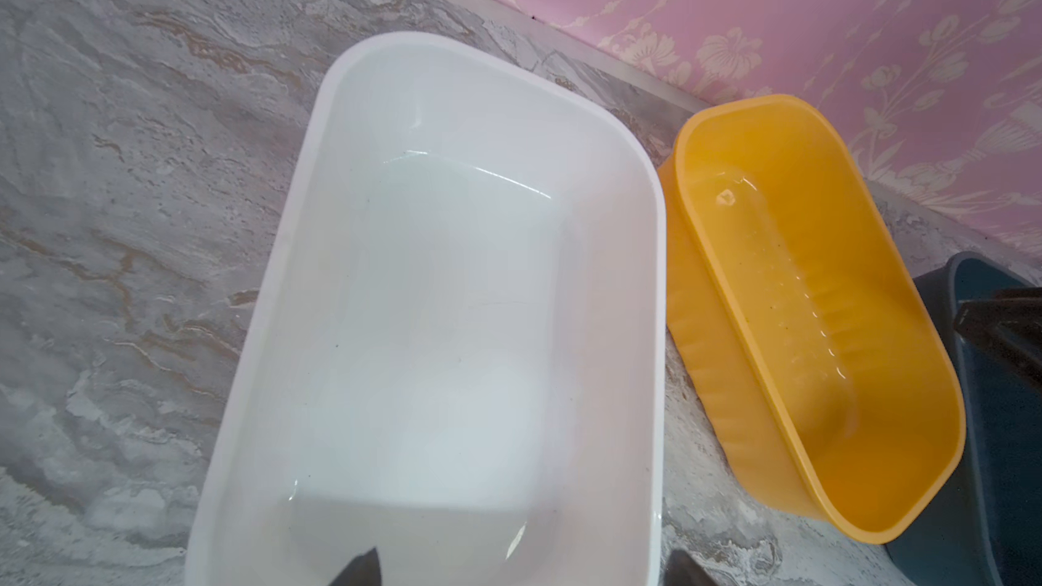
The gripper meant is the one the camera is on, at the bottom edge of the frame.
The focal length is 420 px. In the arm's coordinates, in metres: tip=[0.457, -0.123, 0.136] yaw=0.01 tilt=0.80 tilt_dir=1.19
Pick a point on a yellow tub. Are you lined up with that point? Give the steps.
Yellow tub: pixel (821, 370)
Going straight down, the gripper lands at: (428, 513)
Error right in the image ≈ 0.290 m
Error up in the image ≈ 0.081 m
Image right, in the arm's axes = (cos(yaw), sin(yaw)) = (cos(0.01), sin(0.01)) = (1.000, 0.010)
Image up, in the arm's axes = (-sin(yaw), cos(yaw)) = (-0.010, 1.000)
Move = error right × image right + error up × image up = 0.290 × (1.000, 0.010) + 0.081 × (-0.010, 1.000) = (0.289, 0.084) m
Goal = tip + move = (0.457, -0.123) + (0.289, 0.084) = (0.746, -0.039) m
Distance to move = √(0.289² + 0.084²) = 0.301 m
Lined up (within 0.02 m)? 0.301 ≥ 0.02, so no
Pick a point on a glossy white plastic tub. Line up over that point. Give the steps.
Glossy white plastic tub: pixel (443, 416)
Going straight down, the gripper lands at: (428, 513)
Error right in the image ≈ 0.005 m
Error up in the image ≈ 0.043 m
Image right, in the arm's axes = (cos(yaw), sin(yaw)) = (cos(0.01), sin(0.01)) = (1.000, 0.010)
Image up, in the arm's axes = (-sin(yaw), cos(yaw)) = (-0.010, 1.000)
Move = error right × image right + error up × image up = 0.005 × (1.000, 0.010) + 0.043 × (-0.010, 1.000) = (0.005, 0.043) m
Goal = tip + move = (0.457, -0.123) + (0.005, 0.043) = (0.462, -0.080) m
Distance to move = √(0.005² + 0.043²) = 0.043 m
Lined up to begin with (within 0.02 m)? 0.043 ≥ 0.02, so no
